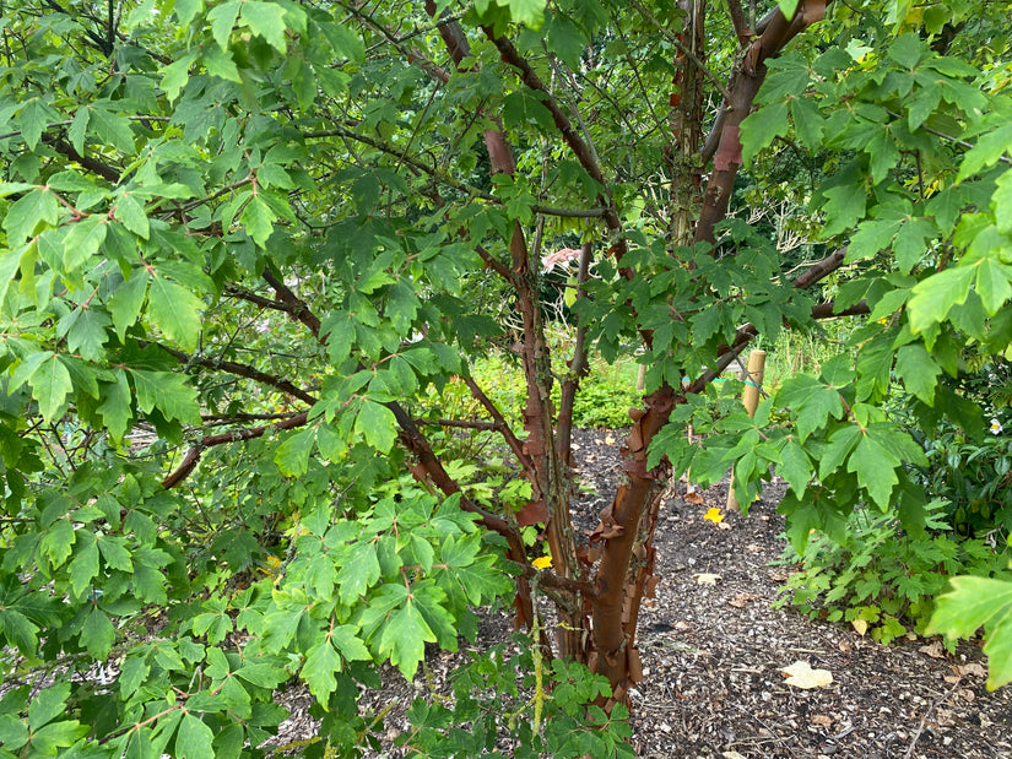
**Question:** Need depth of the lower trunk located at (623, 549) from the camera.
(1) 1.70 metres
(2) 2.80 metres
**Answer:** 1

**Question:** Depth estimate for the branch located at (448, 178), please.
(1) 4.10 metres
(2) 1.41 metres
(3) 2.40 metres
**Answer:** 2

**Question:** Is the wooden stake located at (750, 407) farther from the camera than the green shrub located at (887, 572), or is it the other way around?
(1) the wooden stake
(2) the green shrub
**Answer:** 1

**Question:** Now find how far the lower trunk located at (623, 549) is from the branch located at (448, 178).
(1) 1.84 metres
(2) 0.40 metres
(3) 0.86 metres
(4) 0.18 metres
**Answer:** 3

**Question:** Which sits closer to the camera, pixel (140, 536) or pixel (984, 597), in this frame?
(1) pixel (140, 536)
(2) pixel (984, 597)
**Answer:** 2

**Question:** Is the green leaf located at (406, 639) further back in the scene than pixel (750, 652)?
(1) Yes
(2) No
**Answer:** 2

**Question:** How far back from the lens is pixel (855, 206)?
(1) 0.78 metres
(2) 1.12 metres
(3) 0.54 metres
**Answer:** 2

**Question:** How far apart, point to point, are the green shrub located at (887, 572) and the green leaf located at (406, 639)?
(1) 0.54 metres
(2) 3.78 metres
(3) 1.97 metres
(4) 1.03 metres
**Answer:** 3

